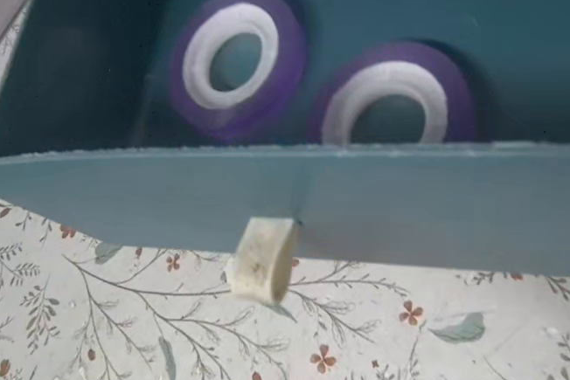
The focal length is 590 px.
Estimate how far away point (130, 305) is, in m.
0.40
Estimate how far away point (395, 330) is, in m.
0.32
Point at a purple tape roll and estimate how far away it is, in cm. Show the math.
Position in the image: (250, 9)
Endpoints: (191, 123), (286, 1)
Apparent span = √((286 − 191)² + (123 − 1)²) = 155 px
True span ≈ 5.2 cm
Depth = focal length × true span ÷ apparent span = 590 × 5.2 ÷ 155 = 19.8 cm
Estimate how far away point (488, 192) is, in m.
0.11
